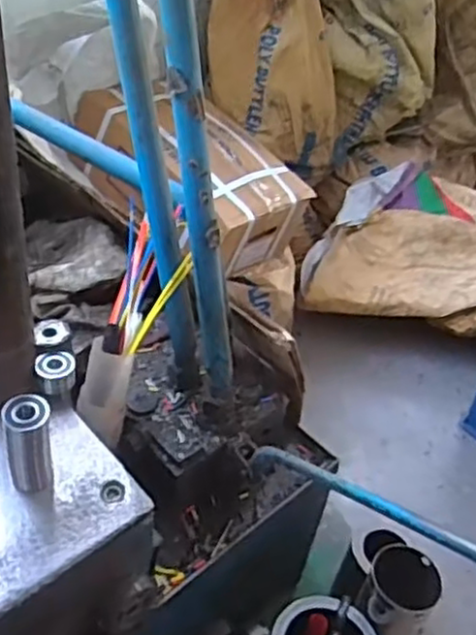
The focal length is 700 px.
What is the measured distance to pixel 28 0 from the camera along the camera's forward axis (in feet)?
3.738

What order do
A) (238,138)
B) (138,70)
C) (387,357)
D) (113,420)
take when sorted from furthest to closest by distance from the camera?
(387,357) → (238,138) → (113,420) → (138,70)

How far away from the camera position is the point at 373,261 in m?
1.387

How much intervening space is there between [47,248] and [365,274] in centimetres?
64.5

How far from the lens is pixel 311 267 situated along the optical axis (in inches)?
54.62

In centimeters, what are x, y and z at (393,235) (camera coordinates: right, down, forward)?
(31.2, -16.7, 142.7)

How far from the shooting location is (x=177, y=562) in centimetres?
72.5

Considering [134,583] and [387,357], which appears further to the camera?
[387,357]

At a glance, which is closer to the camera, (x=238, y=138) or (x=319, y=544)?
(x=319, y=544)

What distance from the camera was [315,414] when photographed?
122.9 centimetres

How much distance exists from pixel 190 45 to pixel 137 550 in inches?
16.13

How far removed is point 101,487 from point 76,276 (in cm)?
32.6

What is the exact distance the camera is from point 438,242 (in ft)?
4.609

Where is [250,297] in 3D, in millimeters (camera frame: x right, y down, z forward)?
(21, -35, 1198)

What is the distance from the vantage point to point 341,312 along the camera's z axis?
1353mm

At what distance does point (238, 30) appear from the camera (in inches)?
49.91

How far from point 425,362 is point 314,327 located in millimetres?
218

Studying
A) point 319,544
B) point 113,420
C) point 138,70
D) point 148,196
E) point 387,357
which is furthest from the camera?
point 387,357

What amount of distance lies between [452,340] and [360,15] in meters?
0.670

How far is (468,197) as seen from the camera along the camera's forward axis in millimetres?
1467

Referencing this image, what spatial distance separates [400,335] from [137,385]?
0.765m

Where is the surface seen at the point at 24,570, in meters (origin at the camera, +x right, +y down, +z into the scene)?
(-0.156, 0.185, 0.515)
